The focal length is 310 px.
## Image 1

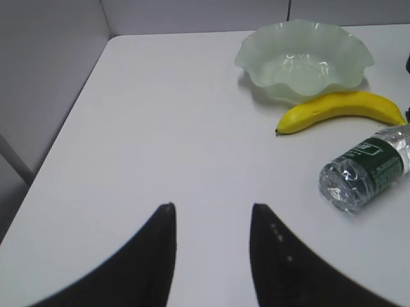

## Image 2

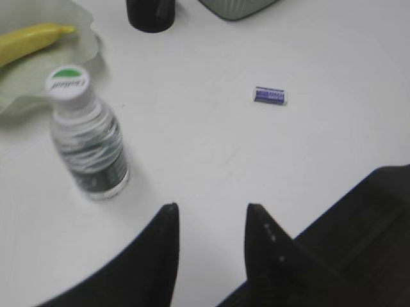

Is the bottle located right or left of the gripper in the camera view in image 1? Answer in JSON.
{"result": "right"}
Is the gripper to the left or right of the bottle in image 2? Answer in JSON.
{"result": "right"}
